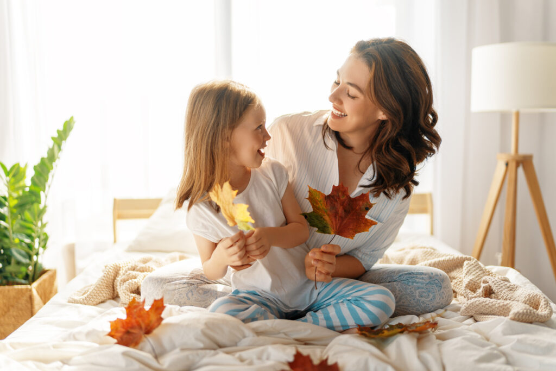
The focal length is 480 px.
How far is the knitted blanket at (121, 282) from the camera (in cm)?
160.2
